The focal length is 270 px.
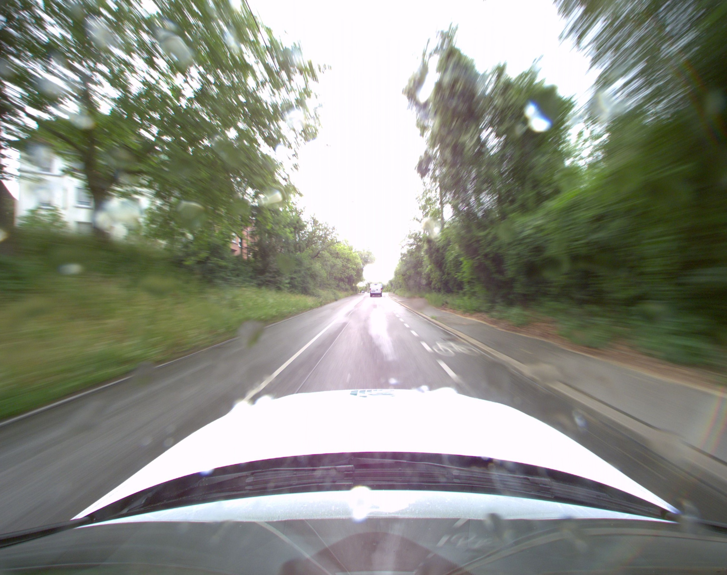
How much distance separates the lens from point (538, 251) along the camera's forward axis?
819cm

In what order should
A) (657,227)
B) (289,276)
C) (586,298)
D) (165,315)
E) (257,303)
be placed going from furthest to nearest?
1. (289,276)
2. (257,303)
3. (165,315)
4. (586,298)
5. (657,227)

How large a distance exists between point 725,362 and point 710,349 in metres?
0.47

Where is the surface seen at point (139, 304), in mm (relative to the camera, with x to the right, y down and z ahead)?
(-6453, 506, 7669)

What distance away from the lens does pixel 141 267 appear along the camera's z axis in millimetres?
11699

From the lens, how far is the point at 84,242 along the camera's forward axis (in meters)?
10.7

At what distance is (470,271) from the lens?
12.5 m

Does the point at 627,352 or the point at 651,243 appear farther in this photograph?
the point at 627,352

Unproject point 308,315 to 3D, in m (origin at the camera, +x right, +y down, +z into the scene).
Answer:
(-3.87, 1.89, 17.51)

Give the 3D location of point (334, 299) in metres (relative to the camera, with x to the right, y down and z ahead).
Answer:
(-4.76, 1.80, 37.54)

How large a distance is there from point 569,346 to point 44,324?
11.1m

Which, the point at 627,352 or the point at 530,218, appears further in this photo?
the point at 530,218

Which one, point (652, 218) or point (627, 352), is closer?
point (652, 218)

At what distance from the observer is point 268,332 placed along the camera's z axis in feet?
35.1

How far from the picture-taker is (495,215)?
10.7m

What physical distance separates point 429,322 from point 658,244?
7739 mm

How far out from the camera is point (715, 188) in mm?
3482

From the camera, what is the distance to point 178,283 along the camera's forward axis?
38.4ft

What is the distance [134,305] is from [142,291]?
1.14 m

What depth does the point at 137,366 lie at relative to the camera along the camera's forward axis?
19.6ft

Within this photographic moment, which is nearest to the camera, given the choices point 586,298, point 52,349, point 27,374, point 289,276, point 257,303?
point 27,374

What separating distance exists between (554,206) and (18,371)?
36.3 feet

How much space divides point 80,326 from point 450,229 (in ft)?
37.4
